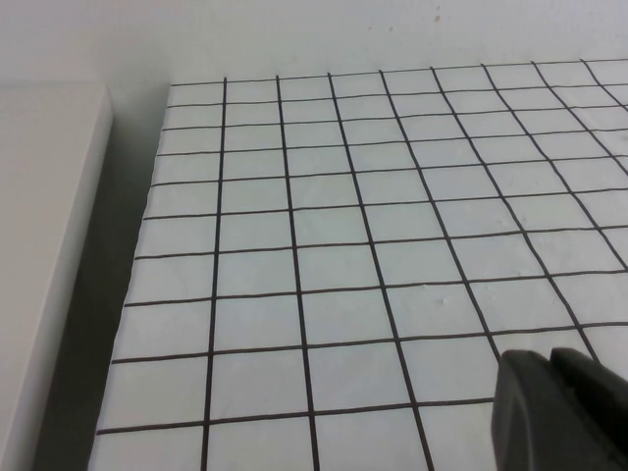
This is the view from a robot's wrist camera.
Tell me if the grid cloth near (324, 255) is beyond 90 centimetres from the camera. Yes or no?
No

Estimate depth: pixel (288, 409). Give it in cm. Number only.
28.9

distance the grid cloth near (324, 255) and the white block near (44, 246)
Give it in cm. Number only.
18.5

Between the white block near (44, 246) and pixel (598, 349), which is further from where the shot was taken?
white block near (44, 246)

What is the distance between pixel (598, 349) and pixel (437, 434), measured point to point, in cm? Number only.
10.5

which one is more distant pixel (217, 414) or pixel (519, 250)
pixel (519, 250)

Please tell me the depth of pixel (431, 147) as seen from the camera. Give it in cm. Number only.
48.0

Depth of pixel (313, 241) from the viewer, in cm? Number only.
38.8

